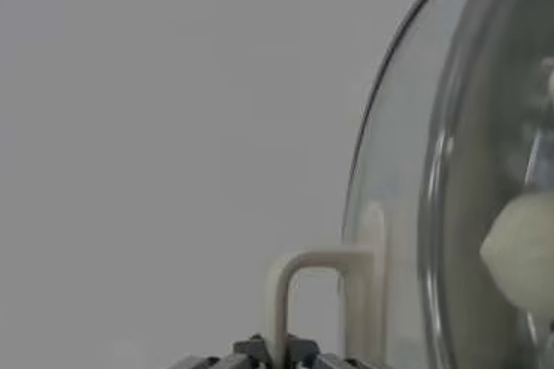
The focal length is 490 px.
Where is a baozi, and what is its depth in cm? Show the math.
Location: (544, 254)
Endpoints: (542, 191), (542, 318)
Size in the image = 318 - 191 = 127 px
Actual size ≈ 7.1 cm
Distance = focal length · actual size / size in the image = 490 · 7.1 / 127 = 27.4 cm
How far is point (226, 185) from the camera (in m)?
0.56
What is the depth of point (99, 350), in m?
0.55
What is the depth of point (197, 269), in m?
0.55
